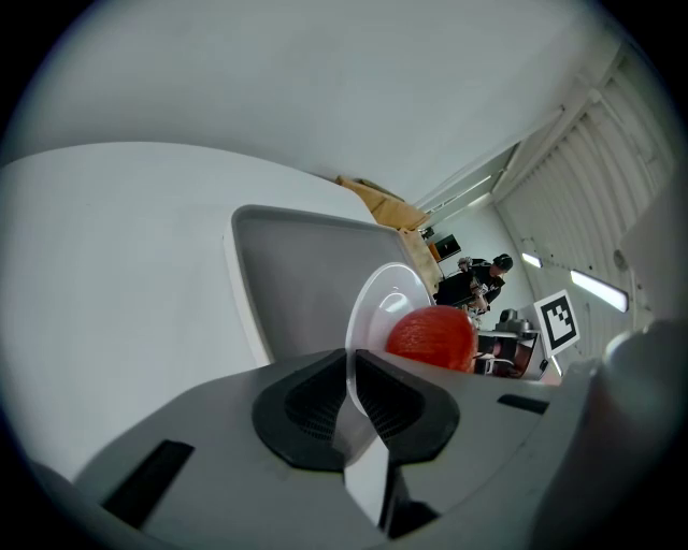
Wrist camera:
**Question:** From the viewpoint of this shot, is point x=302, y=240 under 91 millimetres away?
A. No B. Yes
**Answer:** A

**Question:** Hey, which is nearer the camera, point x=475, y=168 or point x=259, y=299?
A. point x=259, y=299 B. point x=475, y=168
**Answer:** A

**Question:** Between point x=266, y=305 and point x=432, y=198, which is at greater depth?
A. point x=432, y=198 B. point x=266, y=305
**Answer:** A

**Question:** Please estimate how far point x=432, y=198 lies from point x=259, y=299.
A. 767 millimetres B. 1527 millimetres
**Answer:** B

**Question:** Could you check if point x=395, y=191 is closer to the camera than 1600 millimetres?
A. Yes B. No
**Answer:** A

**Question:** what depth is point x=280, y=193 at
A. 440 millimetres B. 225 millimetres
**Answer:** B

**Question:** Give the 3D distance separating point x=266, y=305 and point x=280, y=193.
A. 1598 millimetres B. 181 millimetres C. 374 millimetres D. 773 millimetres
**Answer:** B

